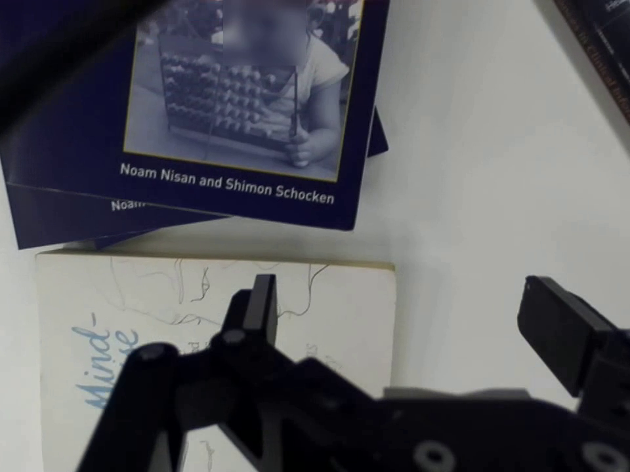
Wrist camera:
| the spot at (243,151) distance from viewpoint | 10.0 in |
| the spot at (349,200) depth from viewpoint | 10.1 in |
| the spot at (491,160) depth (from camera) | 12.1 in |
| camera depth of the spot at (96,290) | 11.5 in |
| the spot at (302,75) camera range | 9.8 in |
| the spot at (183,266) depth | 11.4 in |
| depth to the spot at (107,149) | 10.0 in |
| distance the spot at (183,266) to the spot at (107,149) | 3.3 in |
